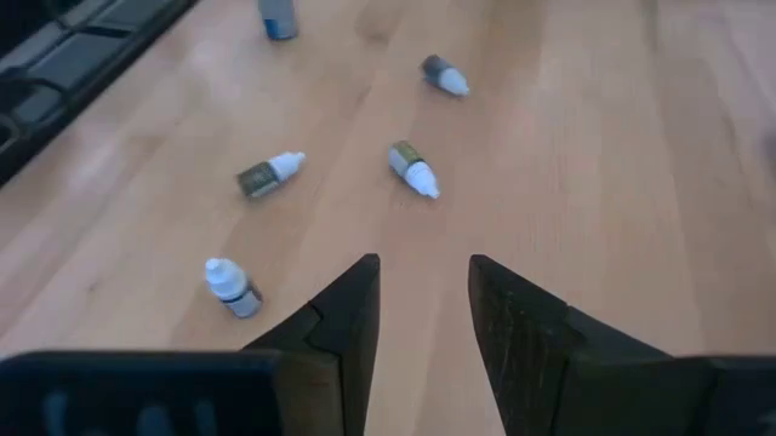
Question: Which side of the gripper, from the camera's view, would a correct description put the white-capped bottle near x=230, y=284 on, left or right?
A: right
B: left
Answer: B: left

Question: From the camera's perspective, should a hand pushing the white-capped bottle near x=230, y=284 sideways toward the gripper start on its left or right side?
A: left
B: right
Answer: A: left

